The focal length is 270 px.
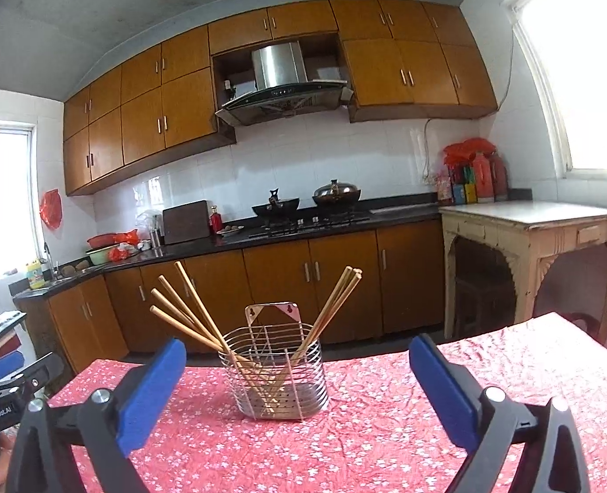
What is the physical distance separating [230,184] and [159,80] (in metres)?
1.027

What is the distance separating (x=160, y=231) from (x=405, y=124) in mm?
2151

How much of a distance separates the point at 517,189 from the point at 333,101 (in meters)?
1.445

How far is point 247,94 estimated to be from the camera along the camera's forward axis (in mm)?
1447

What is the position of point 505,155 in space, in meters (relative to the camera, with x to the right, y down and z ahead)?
(1.500, -0.700, 1.526)

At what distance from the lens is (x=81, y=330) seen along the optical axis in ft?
4.148

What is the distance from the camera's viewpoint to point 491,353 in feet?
1.298

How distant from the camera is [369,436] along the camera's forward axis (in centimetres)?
29.4

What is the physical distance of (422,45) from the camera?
4.562ft

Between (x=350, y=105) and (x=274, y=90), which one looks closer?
(x=274, y=90)

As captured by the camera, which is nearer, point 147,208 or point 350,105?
point 350,105

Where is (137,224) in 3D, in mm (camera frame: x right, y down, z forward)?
(-1422, -206, 2022)

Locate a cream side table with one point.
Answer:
(534, 236)

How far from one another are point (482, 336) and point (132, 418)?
604mm

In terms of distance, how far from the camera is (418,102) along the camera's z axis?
148.3 cm

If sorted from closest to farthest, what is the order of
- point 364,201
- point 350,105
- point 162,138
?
1. point 162,138
2. point 350,105
3. point 364,201

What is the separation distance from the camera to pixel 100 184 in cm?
186.3

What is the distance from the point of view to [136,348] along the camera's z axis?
1.700 meters
